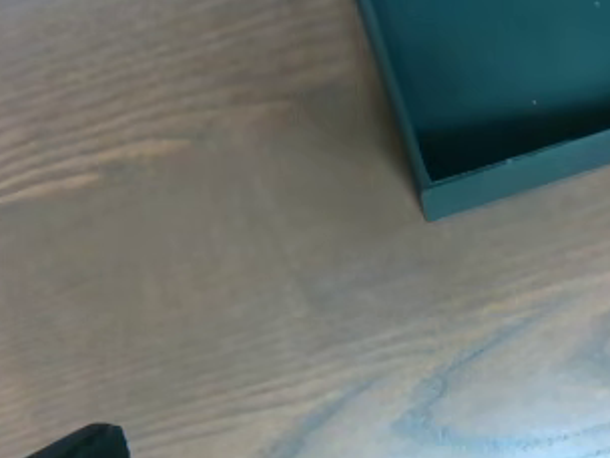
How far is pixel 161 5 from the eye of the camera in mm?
469

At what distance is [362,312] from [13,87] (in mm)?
284

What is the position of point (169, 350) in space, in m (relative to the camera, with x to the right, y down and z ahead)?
(-0.080, 0.075, 0.422)

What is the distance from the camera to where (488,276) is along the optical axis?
38.5 centimetres

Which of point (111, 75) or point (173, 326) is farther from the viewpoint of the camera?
point (111, 75)

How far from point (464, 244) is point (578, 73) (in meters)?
0.133

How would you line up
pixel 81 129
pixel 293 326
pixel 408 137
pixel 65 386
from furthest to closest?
pixel 81 129 > pixel 65 386 > pixel 293 326 > pixel 408 137

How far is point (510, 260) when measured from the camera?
1.257ft

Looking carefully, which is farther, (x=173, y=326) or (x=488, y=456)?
(x=173, y=326)

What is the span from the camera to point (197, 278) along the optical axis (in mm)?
426

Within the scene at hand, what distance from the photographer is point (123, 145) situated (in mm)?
454

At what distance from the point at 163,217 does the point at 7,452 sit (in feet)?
0.556

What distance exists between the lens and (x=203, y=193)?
0.436 meters

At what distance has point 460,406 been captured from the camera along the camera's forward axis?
37.5cm

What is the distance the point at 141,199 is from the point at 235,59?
0.111 m

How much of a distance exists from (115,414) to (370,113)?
24.3 cm

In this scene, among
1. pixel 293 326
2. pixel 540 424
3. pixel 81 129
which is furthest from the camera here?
pixel 81 129

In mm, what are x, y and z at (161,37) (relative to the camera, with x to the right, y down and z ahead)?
(-94, -129, 464)

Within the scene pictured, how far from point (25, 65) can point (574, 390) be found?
419 millimetres

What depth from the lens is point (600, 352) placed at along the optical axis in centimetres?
36.1

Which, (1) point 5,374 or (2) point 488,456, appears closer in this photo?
(2) point 488,456

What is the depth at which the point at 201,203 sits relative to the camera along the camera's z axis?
0.435 metres

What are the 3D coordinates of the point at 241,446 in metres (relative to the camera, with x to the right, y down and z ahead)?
(-0.036, 0.130, 0.401)
